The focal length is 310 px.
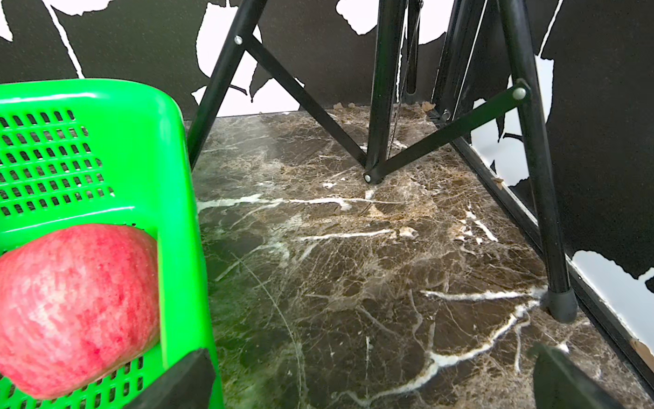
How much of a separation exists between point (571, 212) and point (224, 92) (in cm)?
34.5

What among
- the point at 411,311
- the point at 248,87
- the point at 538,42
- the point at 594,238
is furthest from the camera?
the point at 248,87

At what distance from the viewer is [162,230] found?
5.74 inches

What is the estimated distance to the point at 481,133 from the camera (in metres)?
0.42

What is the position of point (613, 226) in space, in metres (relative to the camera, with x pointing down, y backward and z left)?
(0.020, -0.258, -0.265)

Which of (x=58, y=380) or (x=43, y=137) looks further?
(x=43, y=137)

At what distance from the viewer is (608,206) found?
0.26 meters

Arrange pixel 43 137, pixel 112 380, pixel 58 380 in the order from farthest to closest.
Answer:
pixel 43 137, pixel 112 380, pixel 58 380

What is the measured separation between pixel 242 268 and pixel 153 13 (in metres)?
0.29

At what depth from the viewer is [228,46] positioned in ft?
0.69

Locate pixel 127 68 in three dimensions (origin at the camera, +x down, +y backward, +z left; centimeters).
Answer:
(-14.9, -39.2, 22.9)

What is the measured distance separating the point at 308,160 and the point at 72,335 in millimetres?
234

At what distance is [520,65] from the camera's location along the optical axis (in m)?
0.16

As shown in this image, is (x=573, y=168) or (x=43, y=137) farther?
(x=573, y=168)

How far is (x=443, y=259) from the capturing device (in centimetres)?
25.6

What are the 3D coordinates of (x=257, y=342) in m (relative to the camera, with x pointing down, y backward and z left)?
(0.084, -0.218, 0.043)

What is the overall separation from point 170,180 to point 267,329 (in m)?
0.11

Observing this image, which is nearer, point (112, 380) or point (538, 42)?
point (112, 380)

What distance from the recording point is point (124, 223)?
27.8cm

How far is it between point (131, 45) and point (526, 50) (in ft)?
1.33

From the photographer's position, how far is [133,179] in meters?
0.28

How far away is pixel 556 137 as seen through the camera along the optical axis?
303 millimetres

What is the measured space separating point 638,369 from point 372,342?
190mm
